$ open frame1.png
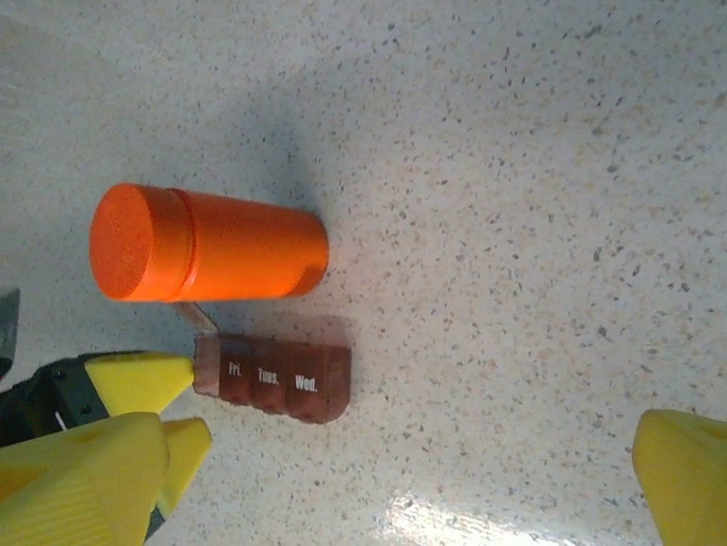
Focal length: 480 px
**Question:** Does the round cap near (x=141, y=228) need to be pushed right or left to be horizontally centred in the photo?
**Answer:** right

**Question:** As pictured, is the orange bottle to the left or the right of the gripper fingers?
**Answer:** left

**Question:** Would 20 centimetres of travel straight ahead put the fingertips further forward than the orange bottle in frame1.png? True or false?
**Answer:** true

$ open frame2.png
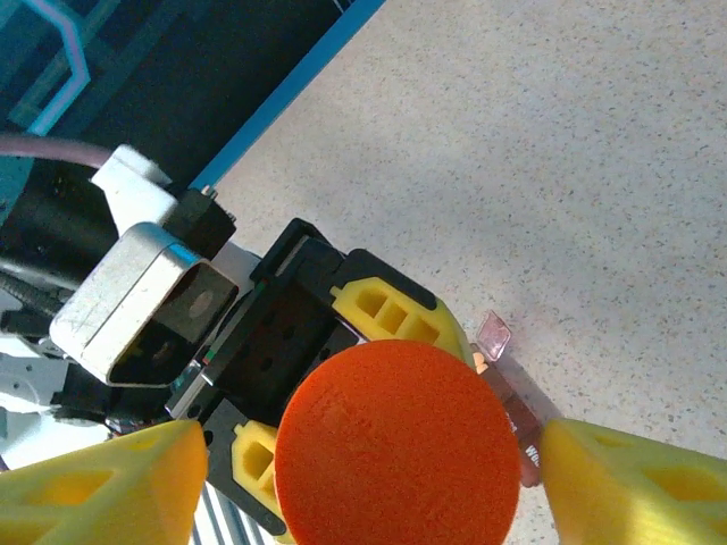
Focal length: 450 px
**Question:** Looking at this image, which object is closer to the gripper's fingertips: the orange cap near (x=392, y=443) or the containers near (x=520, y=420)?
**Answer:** the orange cap

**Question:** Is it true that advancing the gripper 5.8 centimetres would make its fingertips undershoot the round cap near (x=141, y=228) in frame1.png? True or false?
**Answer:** true

